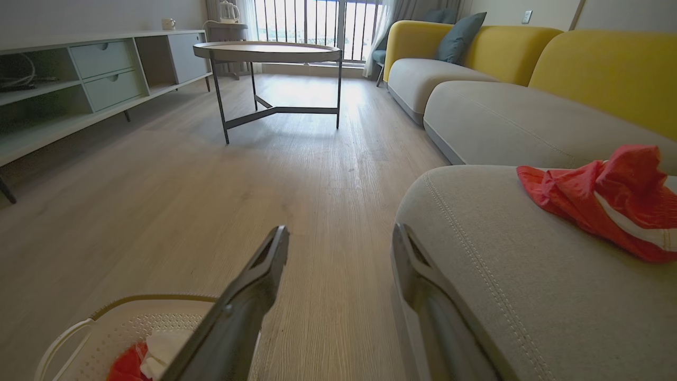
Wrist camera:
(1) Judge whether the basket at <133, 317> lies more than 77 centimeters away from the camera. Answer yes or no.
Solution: No.
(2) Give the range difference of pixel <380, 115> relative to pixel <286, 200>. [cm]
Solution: 98.6 centimeters.
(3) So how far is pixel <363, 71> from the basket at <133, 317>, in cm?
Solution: 357.2 centimeters.
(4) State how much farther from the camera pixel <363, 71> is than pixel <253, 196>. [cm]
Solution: 243.8 centimeters.
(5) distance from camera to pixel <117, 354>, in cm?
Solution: 44.6 centimeters.
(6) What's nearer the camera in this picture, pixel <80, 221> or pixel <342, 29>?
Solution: Pixel <80, 221>.
